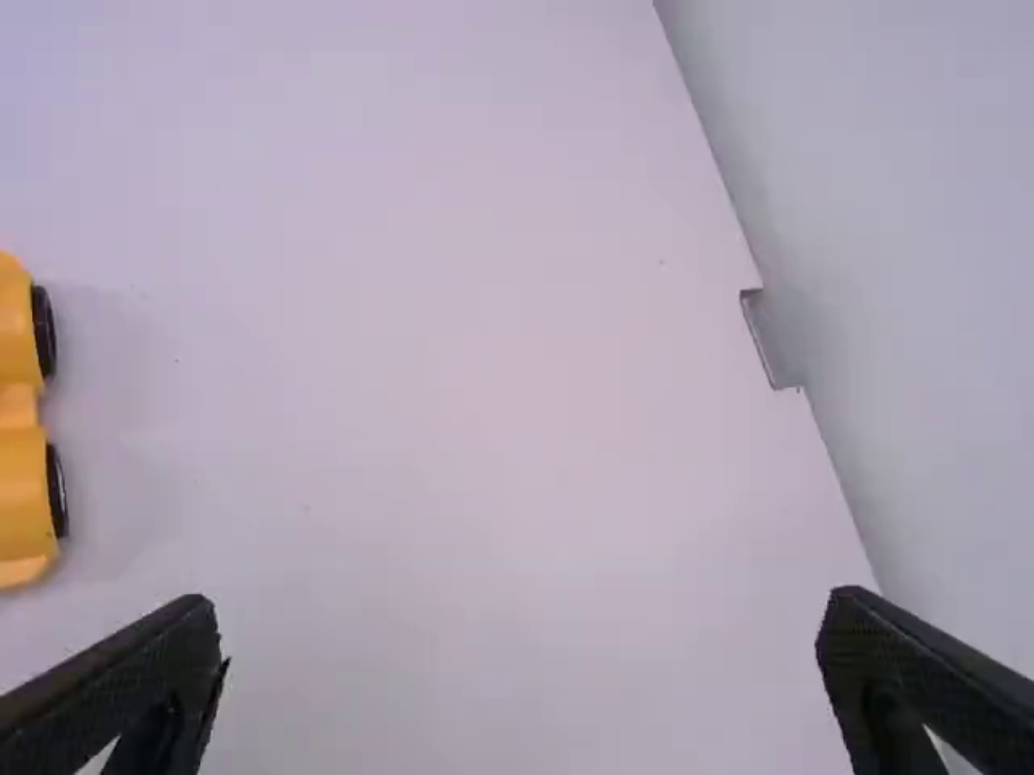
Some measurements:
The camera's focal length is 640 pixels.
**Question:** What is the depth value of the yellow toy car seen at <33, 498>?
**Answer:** 15.8 cm

